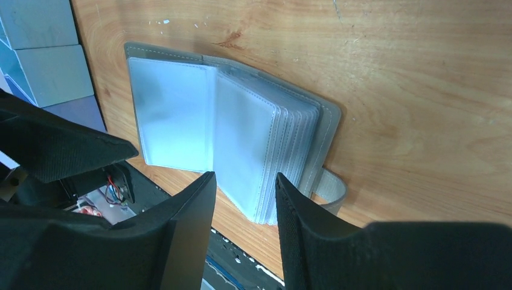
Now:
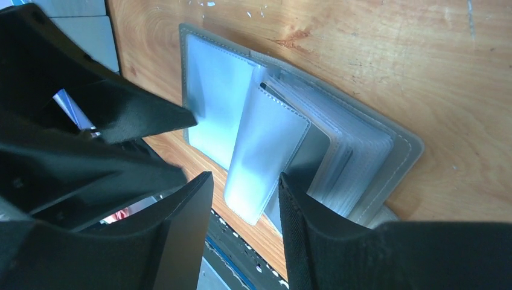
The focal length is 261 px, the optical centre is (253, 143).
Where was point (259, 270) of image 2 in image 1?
[238, 261]
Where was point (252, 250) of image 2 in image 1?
[229, 242]
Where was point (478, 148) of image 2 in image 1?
[363, 100]
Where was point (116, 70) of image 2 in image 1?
[90, 95]
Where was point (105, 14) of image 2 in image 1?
[78, 43]
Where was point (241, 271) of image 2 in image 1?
[223, 268]
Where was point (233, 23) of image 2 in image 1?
[185, 34]
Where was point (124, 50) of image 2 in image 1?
[97, 74]
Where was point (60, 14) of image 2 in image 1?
[34, 45]
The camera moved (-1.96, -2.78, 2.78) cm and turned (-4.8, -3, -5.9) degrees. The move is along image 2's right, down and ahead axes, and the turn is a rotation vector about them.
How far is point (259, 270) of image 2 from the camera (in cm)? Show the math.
In image 1: (238, 261)
Lens distortion: small
Without the rotation = (238, 261) rotated by (4.8, 3, 5.9) degrees = (241, 234)
Parallax in y = 234 - 270 = -36 px
Pixels from centre = 234 - 143 = 91 px
Depth = (focal length * move down - pixels from centre * move ahead) / parallax = (261 * (-2.78) - 91 * 2.78) / (-36) = (-725.58 - 252.98) / (-36) = -978.56 / (-36) = 27.2 cm
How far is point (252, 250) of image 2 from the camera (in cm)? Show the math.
In image 1: (229, 242)
Lens distortion: small
Without the rotation = (229, 242) rotated by (4.8, 3, 5.9) degrees = (235, 215)
Parallax in y = 215 - 250 = -35 px
Pixels from centre = 215 - 143 = 72 px
Depth = (focal length * move down - pixels from centre * move ahead) / parallax = (261 * (-2.78) - 72 * 2.78) / (-35) = (-725.58 - 200.16) / (-35) = -925.74 / (-35) = 26.4 cm
